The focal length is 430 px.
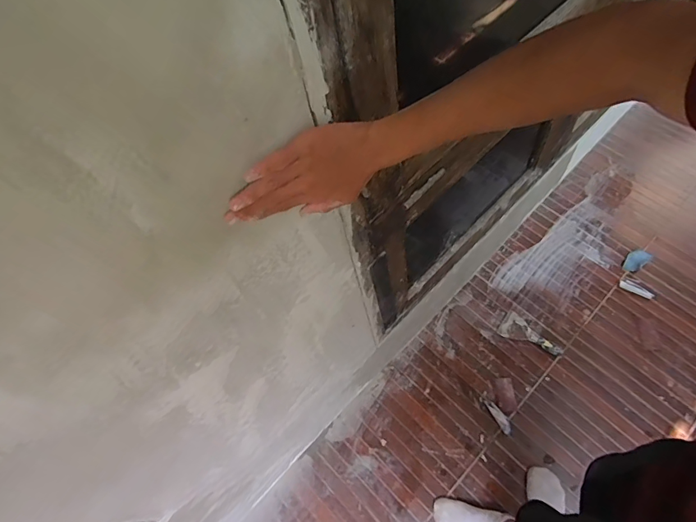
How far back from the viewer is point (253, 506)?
1.233 m

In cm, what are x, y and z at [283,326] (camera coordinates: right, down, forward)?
(-10.4, 10.7, 71.3)

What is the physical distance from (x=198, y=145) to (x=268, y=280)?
248 mm

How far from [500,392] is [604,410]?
0.303m

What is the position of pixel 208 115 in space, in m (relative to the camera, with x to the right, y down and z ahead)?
(-0.116, -0.121, 0.368)

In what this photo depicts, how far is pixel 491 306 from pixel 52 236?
1318 mm

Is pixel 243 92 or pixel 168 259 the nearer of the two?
pixel 243 92

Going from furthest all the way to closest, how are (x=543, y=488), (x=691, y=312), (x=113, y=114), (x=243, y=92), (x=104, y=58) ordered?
1. (x=691, y=312)
2. (x=543, y=488)
3. (x=243, y=92)
4. (x=113, y=114)
5. (x=104, y=58)

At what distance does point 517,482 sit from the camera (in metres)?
1.195

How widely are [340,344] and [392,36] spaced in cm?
70.2

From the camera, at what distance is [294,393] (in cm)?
93.0

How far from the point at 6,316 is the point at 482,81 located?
428mm

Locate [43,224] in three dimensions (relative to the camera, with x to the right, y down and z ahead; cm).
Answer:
(-22.5, -2.7, 33.3)

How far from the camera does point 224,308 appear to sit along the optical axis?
1.854 feet

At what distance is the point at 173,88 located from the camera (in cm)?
33.1

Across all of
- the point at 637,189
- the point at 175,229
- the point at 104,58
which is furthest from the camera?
the point at 637,189

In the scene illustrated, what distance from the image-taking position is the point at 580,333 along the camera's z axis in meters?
1.356

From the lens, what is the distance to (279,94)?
1.323ft

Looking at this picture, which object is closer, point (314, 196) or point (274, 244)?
point (314, 196)

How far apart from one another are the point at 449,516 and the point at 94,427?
1.023m

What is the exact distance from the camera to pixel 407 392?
53.07 inches

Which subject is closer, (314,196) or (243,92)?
(243,92)

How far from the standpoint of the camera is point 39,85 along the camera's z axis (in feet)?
0.902
